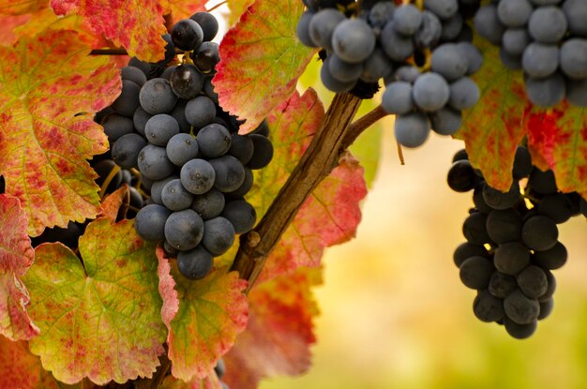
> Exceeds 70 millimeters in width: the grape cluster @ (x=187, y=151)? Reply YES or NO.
NO.
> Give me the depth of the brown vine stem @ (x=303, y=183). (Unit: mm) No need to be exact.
About 486 millimeters.
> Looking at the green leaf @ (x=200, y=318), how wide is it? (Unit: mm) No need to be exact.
About 33 millimeters.
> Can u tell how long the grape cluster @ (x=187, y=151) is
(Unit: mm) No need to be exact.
About 91 millimeters.
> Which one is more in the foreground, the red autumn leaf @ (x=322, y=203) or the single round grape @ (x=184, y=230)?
The single round grape.
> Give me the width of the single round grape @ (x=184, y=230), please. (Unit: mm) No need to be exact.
About 14 millimeters.
